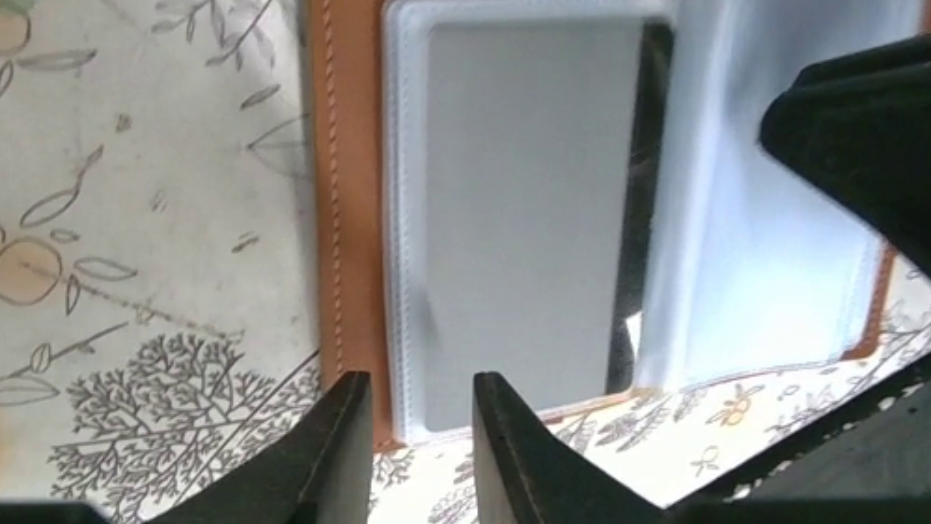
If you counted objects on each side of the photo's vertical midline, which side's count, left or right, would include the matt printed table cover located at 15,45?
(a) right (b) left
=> b
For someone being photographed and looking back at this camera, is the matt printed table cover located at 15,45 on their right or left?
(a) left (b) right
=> b
